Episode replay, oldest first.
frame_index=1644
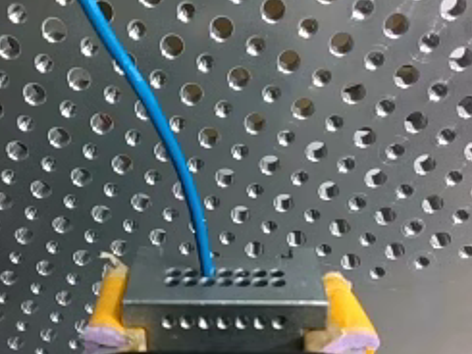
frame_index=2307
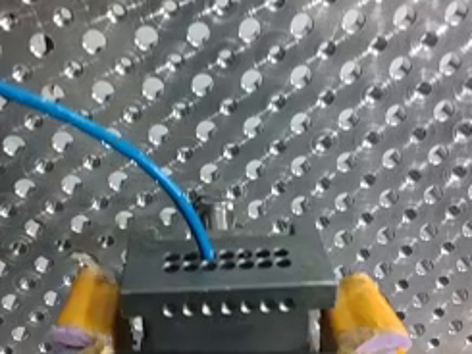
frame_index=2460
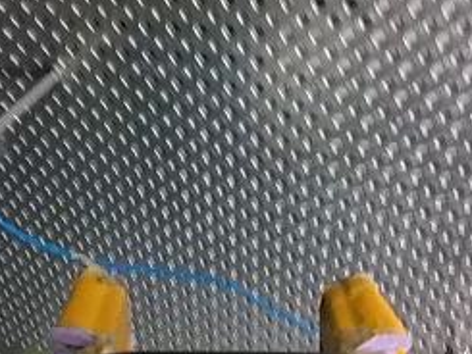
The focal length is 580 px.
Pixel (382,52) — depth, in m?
Around 0.389 meters.
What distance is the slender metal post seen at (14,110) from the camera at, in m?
Around 0.393 meters.
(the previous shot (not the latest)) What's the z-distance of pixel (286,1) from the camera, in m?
Around 0.219 meters.
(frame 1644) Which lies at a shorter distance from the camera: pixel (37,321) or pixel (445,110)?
Pixel (445,110).
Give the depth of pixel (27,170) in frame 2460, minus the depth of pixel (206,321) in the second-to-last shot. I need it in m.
0.396 meters.
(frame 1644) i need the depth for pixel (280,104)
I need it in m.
Around 0.229 meters.
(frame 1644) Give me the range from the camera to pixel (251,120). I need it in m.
Around 0.239 meters.
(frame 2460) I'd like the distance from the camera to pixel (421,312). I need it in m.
Around 0.498 meters.
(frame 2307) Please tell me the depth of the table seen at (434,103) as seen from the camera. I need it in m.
Around 0.242 meters.
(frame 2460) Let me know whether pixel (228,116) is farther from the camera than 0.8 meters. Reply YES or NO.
NO.
